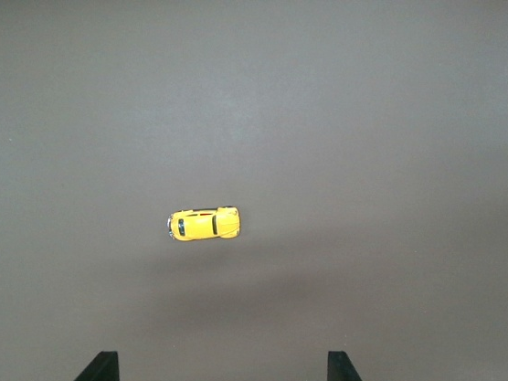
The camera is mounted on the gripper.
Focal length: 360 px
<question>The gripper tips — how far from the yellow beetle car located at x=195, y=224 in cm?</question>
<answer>37.8cm</answer>
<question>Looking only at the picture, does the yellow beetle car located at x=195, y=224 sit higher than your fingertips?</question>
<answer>yes</answer>
